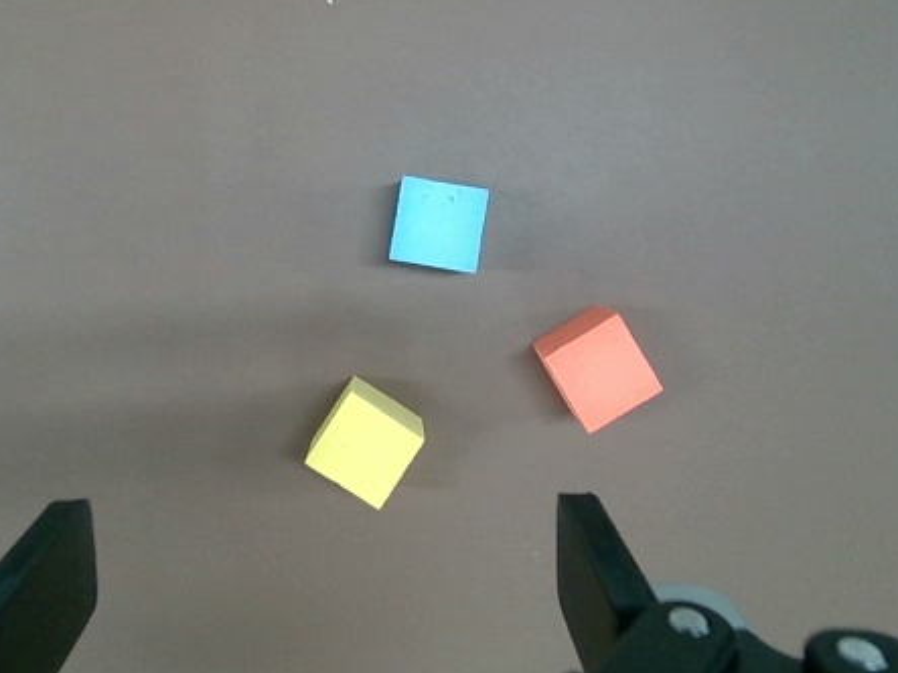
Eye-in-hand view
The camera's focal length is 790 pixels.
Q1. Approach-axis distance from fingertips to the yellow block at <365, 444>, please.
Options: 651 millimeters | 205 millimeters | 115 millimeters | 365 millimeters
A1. 365 millimeters

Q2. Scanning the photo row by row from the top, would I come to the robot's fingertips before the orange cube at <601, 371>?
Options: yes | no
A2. no

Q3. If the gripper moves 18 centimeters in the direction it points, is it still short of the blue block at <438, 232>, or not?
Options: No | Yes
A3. Yes

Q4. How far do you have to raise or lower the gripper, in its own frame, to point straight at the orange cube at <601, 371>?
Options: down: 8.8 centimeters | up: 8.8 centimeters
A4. down: 8.8 centimeters

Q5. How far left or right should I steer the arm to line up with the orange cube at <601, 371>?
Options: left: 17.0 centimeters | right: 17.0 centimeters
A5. right: 17.0 centimeters

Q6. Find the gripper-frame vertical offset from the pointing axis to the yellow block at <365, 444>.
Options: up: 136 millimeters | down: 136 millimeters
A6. down: 136 millimeters

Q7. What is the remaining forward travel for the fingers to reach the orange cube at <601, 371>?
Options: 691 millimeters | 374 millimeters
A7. 374 millimeters

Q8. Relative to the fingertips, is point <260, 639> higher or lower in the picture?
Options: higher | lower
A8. lower

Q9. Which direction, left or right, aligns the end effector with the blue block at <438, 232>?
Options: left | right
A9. right

